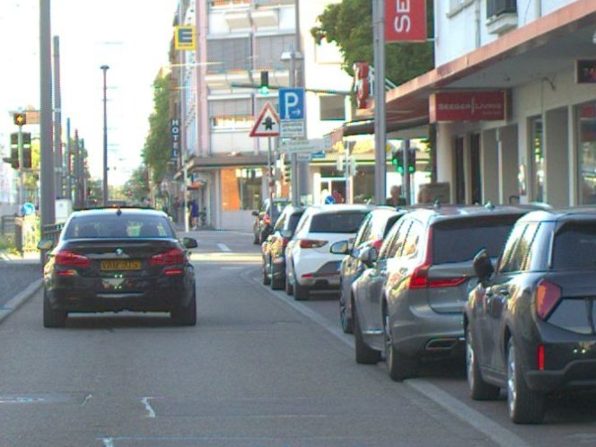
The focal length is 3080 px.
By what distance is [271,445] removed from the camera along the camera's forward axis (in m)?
19.6

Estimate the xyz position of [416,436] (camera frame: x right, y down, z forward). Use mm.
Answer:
(776, 1397, 20328)

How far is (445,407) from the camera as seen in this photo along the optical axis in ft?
76.3

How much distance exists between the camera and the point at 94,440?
2001cm

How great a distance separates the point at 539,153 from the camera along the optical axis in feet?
182

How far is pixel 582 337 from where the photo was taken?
20.2 meters

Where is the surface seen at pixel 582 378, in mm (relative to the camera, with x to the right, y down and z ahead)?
(1860, 1009, 20204)

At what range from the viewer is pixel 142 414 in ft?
73.4

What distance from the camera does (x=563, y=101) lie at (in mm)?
50947

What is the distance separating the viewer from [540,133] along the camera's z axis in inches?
2188

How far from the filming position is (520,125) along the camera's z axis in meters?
57.3
